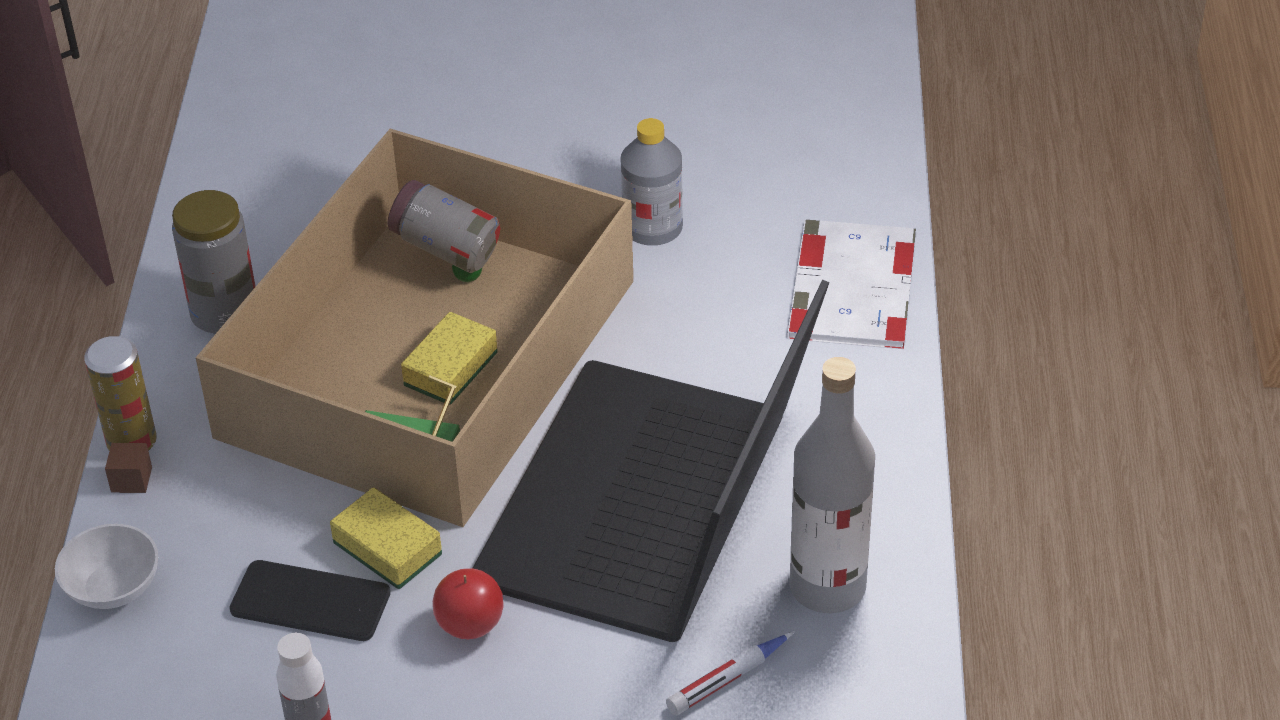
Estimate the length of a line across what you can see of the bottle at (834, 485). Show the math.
True size ≈ 7.4 cm
Endpoints: (793, 483), (872, 487)
Size in the image = √((872 − 793)² + (487 − 483)²) = 79 px
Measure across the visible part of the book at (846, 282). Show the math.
True size ≈ 12.5 cm
Endpoints: (796, 278), (909, 288)
Size in the image = √((909 − 796)² + (288 − 278)²) = 113 px
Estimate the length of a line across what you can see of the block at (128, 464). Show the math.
True size ≈ 5.0 cm
Endpoints: (128, 443), (128, 492)
Size in the image = 492 − 443 = 49 px
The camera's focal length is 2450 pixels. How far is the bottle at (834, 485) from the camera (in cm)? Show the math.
Depth = focal length × true size ÷ size in the image = 2450 × 7.4 ÷ 79 = 229.5 cm
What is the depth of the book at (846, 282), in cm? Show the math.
Depth = focal length × true size ÷ size in the image = 2450 × 12.5 ÷ 113 = 271.0 cm
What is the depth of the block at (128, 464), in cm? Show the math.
Depth = focal length × true size ÷ size in the image = 2450 × 5.0 ÷ 49 = 250.0 cm
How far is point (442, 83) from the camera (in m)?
2.992
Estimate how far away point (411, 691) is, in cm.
233.5
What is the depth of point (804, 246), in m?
2.752
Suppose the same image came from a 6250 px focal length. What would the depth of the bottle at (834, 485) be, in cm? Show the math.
Depth = focal length × true size ÷ size in the image = 6250 × 7.4 ÷ 79 = 585.4 cm
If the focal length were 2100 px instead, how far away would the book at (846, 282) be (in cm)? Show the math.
Depth = focal length × true size ÷ size in the image = 2100 × 12.5 ÷ 113 = 232.3 cm
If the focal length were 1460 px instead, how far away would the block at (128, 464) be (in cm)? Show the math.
Depth = focal length × true size ÷ size in the image = 1460 × 5.0 ÷ 49 = 149.0 cm
